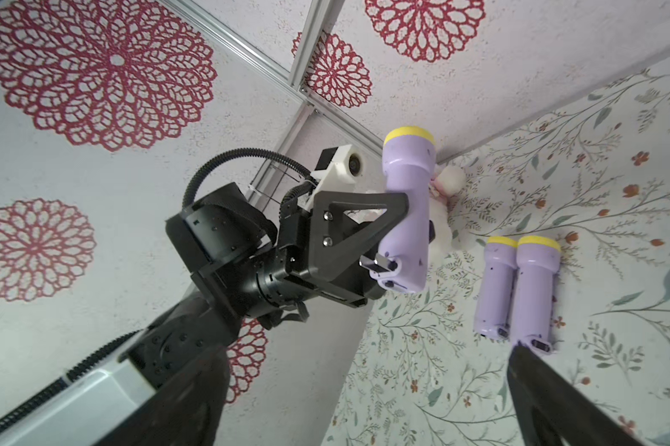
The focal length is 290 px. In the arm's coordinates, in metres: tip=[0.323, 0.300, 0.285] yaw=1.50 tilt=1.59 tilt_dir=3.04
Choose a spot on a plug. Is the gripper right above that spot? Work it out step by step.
Plug: at (377, 264)
Spot straight below the gripper: below the picture
Error right in the picture ≈ -0.024 m
Error up in the picture ≈ 0.094 m
Picture right, in the arm's axes = (cos(yaw), sin(yaw)) = (cos(1.50), sin(1.50)) = (0.071, 0.997)
Picture up, in the arm's axes = (-sin(yaw), cos(yaw)) = (-0.997, 0.071)
Move = error right × picture right + error up × picture up = -0.024 × (0.071, 0.997) + 0.094 × (-0.997, 0.071) = (-0.095, -0.017) m
Target = tip + move = (0.323, 0.300) + (-0.095, -0.017) = (0.228, 0.283) m
Distance to move = √((-0.095)² + (-0.017)²) = 0.097 m
Lined up (within 0.02 m)? 0.097 ≥ 0.02, so no
